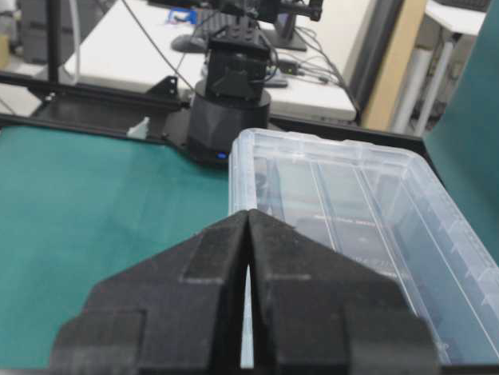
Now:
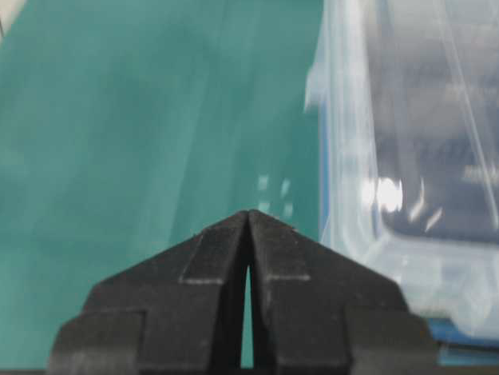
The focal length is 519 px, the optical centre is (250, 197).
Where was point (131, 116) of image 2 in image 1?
[50, 305]
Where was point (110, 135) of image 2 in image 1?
[27, 323]
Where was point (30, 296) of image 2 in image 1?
out of view
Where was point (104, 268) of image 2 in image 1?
out of view
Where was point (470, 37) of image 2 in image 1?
[348, 235]
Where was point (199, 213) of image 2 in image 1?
out of view
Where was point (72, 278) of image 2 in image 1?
out of view
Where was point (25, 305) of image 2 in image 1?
out of view
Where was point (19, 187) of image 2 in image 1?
out of view
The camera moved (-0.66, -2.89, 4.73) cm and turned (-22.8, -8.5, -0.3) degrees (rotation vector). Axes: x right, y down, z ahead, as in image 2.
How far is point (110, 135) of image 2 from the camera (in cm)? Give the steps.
In image 1: (27, 323)
Lens distortion: small
With the camera's turn undone = (27, 323) rotated by (22.8, 8.5, 0.3) degrees = (117, 111)
Disparity in y = 111 - 135 = -24 px
Pixels from centre = 111 - 197 = -86 px
Depth = (focal length * move down - pixels from centre * move ahead) / disparity = (519 * (-2.89) - (-86) * 4.73) / (-24) = (-1499.91 - (-406.78)) / (-24) = -1093.13 / (-24) = 45.5 cm
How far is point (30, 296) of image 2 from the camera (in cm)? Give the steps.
In image 1: out of view, so can't triangulate
Depth: about 36.8 cm
